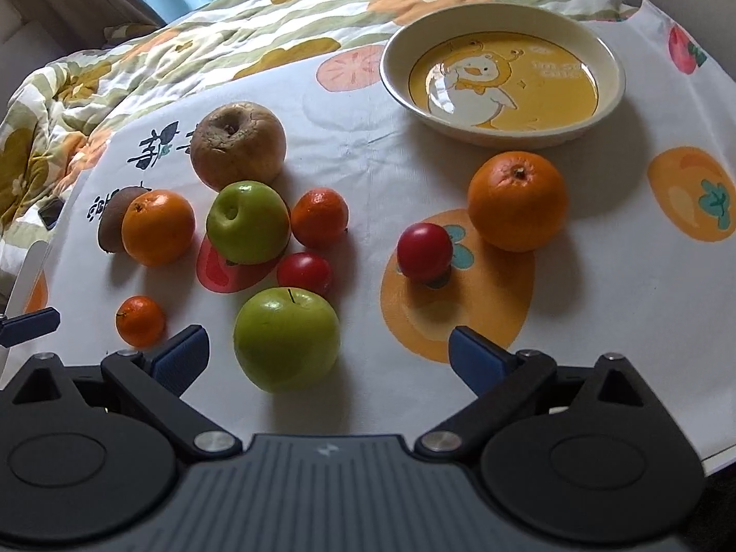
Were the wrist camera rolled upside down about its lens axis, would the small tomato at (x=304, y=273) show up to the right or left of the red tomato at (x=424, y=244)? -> right
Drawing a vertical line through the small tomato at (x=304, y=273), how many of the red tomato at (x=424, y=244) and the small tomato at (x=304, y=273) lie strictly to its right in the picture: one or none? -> one
